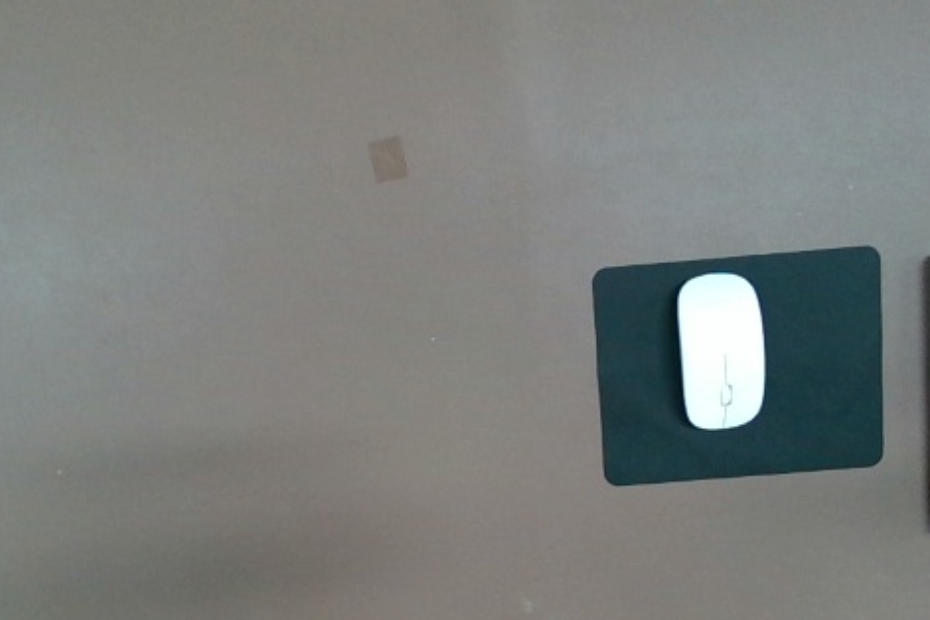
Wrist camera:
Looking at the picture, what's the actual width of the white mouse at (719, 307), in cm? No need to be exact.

6 centimetres

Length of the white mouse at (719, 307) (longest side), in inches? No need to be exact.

4 inches

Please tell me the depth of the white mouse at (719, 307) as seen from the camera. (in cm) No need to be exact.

55 centimetres

